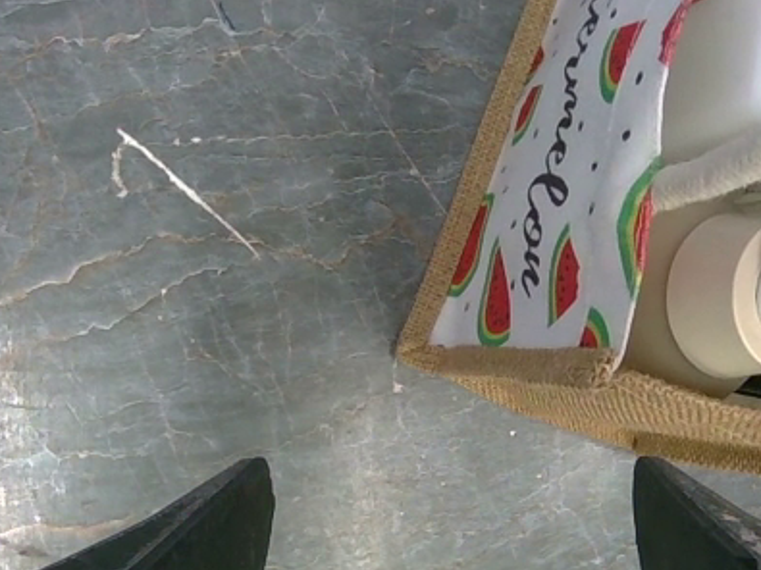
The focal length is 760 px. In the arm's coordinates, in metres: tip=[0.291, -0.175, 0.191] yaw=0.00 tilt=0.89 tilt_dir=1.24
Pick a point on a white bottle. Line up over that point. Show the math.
White bottle: pixel (760, 41)
Spot straight below the gripper: (295, 403)
Gap right in the image ≈ 0.092 m
Gap up in the image ≈ 0.103 m
Image right, in the arm's axes = (cos(yaw), sin(yaw)) = (cos(0.00), sin(0.00)) = (1.000, 0.000)
Image up, in the arm's axes = (-sin(yaw), cos(yaw)) = (0.000, 1.000)
Move = gap right · image right + gap up · image up = 0.092 · (1.000, 0.000) + 0.103 · (0.000, 1.000) = (0.092, 0.103) m
Target = tip + move = (0.291, -0.175) + (0.092, 0.103) = (0.383, -0.072) m
Distance to move = √(0.092² + 0.103²) = 0.138 m
Already lined up (within 0.02 m)? 0.138 ≥ 0.02, so no
